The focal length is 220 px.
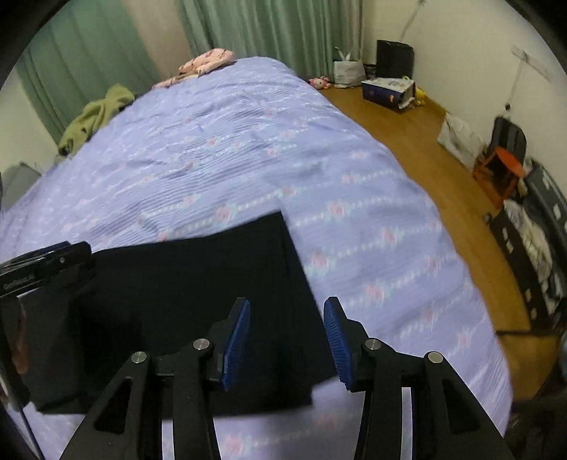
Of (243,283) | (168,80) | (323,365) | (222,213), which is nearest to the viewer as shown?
(323,365)

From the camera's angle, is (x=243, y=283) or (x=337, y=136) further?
(x=337, y=136)

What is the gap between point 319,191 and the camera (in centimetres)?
26.2

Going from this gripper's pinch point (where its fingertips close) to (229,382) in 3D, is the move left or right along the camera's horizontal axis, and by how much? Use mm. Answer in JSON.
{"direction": "left", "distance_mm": 21}

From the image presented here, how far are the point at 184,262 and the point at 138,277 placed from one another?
0.07 metres

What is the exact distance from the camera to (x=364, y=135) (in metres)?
0.34

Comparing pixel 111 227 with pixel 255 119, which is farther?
pixel 255 119

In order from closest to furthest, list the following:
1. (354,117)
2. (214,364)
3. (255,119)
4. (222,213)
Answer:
(214,364) → (222,213) → (255,119) → (354,117)

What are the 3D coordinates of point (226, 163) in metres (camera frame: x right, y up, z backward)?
(-0.091, 0.121, -0.307)

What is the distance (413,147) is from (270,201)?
1.24 metres

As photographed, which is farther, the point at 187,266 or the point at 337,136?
the point at 337,136

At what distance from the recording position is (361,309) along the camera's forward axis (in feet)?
0.61

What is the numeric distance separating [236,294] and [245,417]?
0.387 feet

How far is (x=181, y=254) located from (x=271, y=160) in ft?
0.58

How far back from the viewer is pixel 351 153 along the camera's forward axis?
299 mm

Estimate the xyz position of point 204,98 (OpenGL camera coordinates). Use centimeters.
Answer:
(-23.4, 41.3, -49.1)

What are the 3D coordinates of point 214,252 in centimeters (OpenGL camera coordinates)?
(-7.7, -1.0, -22.5)

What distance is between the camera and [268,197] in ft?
0.86

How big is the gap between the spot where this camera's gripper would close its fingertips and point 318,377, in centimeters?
8.5

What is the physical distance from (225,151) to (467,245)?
101.6 cm

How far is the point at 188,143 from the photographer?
1.176 feet

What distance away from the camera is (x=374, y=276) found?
0.20m

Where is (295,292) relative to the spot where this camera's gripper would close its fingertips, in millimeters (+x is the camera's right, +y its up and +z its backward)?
(7, -9, -68)

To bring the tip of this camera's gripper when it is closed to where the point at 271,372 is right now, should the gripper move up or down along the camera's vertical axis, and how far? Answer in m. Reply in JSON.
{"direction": "down", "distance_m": 0.073}

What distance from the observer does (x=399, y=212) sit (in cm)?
24.1

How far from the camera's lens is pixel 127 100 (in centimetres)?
70.4

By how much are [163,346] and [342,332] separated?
7.29 inches
